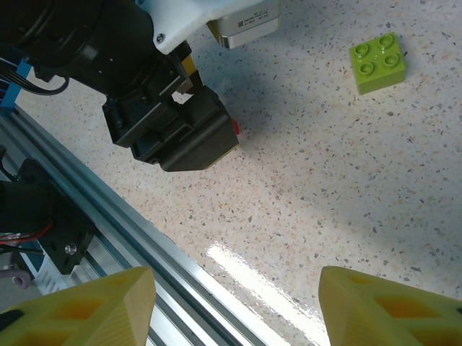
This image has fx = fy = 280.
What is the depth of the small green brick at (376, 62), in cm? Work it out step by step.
Physical span ≈ 3.6 cm
Edge pixels: (370, 40), (384, 86)
Span in the image = √((384 − 370)² + (86 − 40)²) = 48 px
Depth = focal length × physical span ÷ span in the image = 280 × 3.6 ÷ 48 = 21.0 cm
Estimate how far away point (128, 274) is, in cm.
8.2
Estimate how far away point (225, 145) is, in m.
0.208
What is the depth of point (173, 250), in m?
0.279
